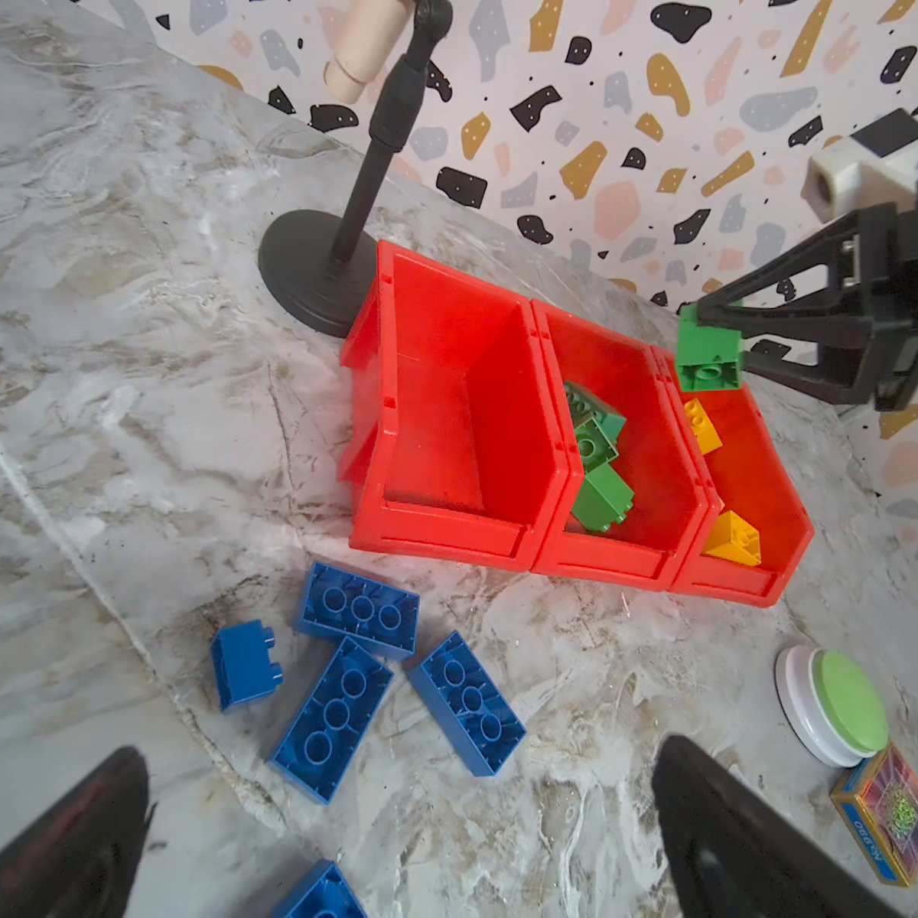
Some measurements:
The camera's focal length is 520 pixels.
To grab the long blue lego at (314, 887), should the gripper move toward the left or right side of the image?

left

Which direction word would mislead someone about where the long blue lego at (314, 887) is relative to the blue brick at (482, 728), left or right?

right

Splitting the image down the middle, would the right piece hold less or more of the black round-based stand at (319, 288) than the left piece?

less

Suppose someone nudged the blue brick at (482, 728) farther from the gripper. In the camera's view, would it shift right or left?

right

